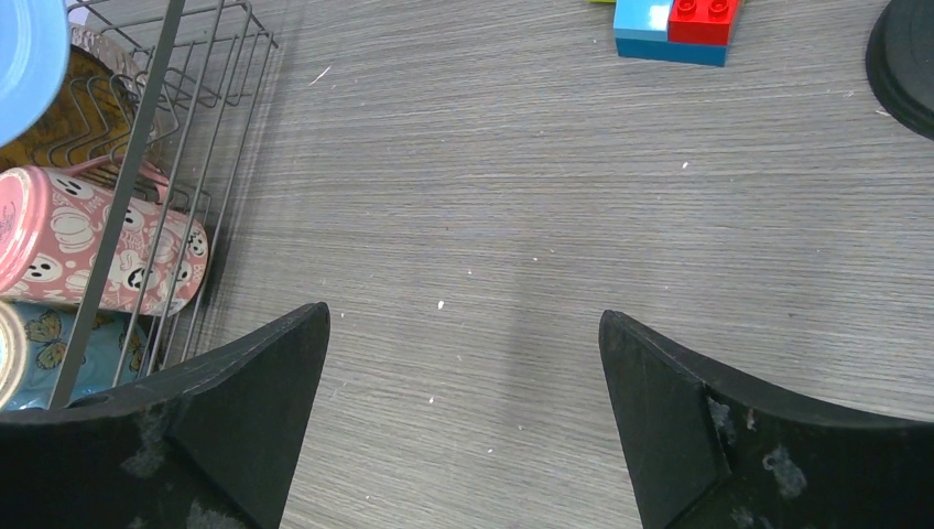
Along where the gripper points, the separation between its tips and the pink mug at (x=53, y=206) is 13 centimetres.
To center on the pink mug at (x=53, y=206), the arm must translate left.
